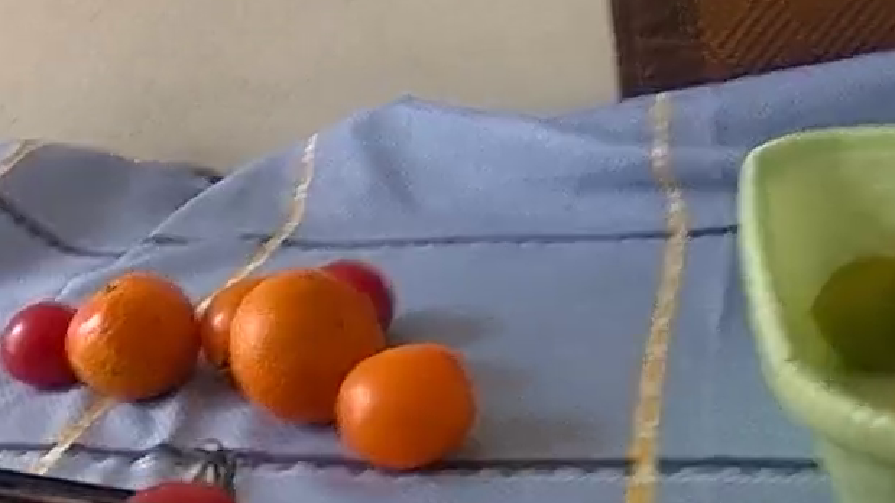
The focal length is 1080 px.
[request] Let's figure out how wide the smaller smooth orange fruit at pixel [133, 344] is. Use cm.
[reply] Best guess: 3.8 centimeters.
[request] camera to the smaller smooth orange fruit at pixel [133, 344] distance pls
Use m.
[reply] Roughly 0.288 meters from the viewpoint.
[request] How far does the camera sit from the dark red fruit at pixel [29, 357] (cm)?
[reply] I'd estimate 30.9 centimeters.
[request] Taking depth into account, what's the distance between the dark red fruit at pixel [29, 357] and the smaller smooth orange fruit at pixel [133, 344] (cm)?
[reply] Looks like 4.6 centimeters.
